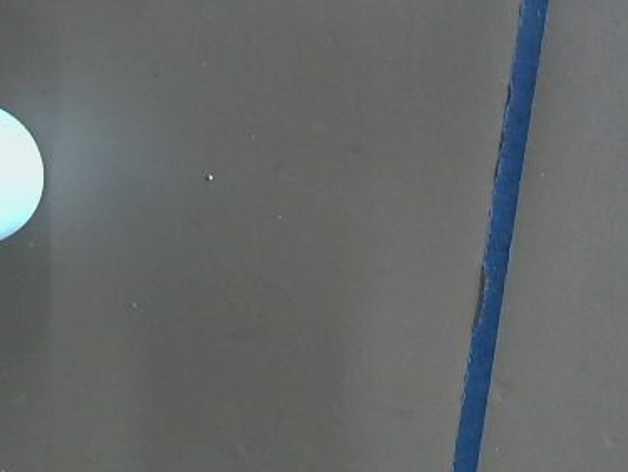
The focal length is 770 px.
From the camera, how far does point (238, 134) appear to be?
1.039 feet

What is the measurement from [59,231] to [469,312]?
173 millimetres

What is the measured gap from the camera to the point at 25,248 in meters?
0.339

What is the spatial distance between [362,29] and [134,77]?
9.4 cm

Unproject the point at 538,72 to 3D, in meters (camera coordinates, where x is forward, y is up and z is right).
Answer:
(0.292, 0.064, 0.087)

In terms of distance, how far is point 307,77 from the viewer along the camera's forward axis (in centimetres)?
30.9

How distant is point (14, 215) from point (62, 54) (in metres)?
0.068

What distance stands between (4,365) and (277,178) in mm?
144

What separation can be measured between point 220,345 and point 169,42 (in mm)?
125

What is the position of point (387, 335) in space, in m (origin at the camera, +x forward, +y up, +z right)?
(0.317, -0.041, 0.030)

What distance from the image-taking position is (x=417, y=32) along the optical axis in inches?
11.75

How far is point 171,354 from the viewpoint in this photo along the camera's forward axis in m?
0.334

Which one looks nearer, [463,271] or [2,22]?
[463,271]

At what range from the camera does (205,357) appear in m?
0.332

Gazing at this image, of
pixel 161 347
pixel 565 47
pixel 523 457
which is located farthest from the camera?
pixel 161 347

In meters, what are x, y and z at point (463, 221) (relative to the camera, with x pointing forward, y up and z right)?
(0.305, 0.006, 0.059)

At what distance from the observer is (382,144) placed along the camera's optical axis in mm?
307

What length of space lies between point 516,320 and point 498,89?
93 mm

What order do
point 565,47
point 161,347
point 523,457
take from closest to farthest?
point 565,47 → point 523,457 → point 161,347

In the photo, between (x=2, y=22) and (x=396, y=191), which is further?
(x=2, y=22)

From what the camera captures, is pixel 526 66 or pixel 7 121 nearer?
pixel 526 66

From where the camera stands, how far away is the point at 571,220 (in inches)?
11.69

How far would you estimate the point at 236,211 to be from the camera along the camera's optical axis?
32.1 cm
